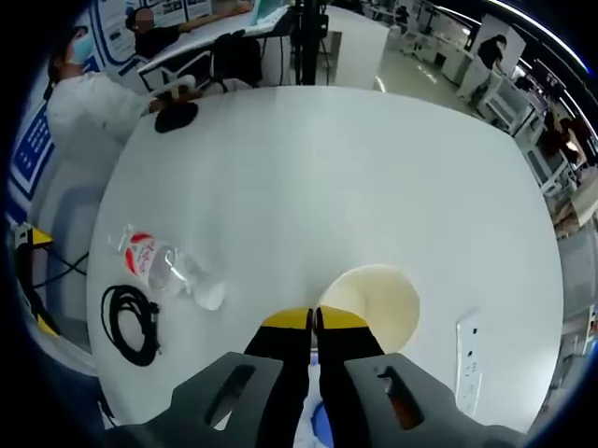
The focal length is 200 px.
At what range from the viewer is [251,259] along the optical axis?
19.6 centimetres

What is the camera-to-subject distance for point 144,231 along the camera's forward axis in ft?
0.65

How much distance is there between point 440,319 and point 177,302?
302mm

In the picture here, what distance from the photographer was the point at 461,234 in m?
0.22

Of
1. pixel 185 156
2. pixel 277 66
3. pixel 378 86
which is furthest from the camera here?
pixel 378 86

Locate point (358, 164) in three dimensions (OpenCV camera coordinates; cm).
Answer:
(6.5, -7.2, 25.3)

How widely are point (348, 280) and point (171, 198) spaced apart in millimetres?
245

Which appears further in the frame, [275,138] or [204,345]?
[275,138]

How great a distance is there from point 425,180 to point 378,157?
3.10 inches

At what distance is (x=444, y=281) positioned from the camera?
19.2cm

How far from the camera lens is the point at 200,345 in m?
0.15

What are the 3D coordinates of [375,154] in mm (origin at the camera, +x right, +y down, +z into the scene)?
(94, -92, 264)

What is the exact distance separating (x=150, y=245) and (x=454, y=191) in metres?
0.40

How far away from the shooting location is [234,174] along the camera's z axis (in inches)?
9.37

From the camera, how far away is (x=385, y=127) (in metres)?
0.29

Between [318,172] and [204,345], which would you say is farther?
[318,172]

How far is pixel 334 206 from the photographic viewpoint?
0.23 m

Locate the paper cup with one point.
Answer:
[374,301]
